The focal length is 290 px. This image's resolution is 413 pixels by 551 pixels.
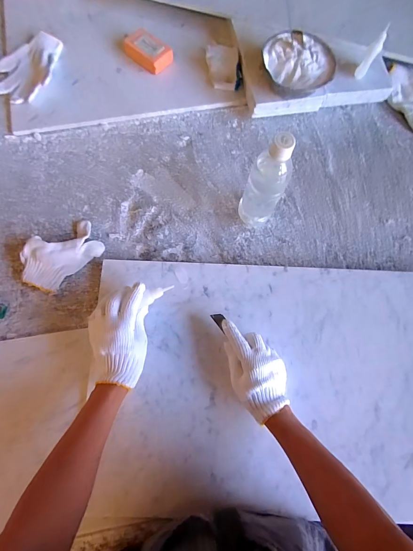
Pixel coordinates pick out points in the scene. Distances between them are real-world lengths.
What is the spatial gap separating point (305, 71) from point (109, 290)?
56.3 centimetres

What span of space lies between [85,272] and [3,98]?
433mm

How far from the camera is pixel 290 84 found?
22.22 inches

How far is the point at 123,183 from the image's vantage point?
23.01 inches

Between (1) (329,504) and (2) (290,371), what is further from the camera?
(2) (290,371)

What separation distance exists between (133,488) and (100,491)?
0.047 metres

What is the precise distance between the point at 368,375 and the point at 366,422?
0.075 meters

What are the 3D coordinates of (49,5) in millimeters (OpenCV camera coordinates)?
(-369, -633, 671)

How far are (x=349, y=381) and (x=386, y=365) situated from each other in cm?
7.4

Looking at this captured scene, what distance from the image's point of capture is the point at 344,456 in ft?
1.486

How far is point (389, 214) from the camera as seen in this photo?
594 mm

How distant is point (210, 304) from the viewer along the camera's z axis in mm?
510

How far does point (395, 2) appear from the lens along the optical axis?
663 millimetres

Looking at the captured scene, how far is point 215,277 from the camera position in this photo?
0.522m

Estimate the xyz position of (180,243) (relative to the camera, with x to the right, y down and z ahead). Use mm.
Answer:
(-51, -63, 556)

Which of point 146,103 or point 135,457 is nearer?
point 135,457

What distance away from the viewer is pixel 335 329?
1.666 ft

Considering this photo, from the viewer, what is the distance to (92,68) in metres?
0.637

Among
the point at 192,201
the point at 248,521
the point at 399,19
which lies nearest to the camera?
the point at 248,521

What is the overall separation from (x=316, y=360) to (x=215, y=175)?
40.9 cm

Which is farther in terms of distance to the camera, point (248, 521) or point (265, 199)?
point (265, 199)

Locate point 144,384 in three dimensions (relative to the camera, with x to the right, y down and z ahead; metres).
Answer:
(-0.103, 0.181, 0.474)

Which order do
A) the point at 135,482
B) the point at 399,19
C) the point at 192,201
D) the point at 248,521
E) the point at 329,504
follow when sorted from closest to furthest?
the point at 329,504, the point at 248,521, the point at 135,482, the point at 192,201, the point at 399,19
